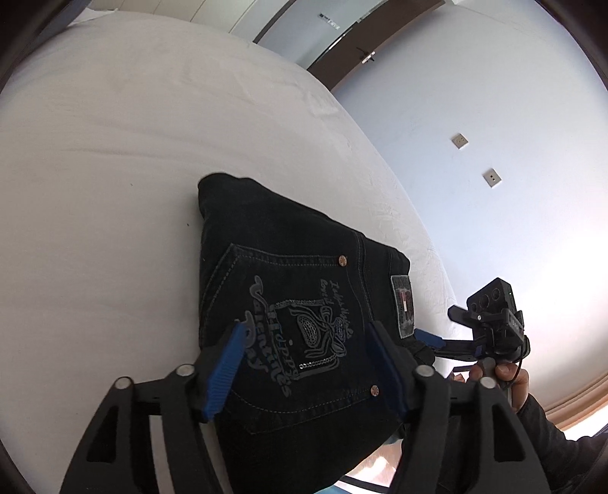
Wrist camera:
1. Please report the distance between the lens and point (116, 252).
12.4 cm
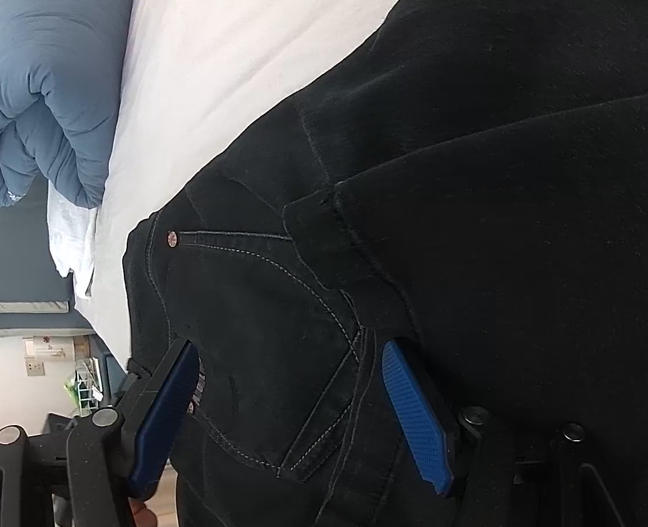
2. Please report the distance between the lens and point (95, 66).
43.6 cm
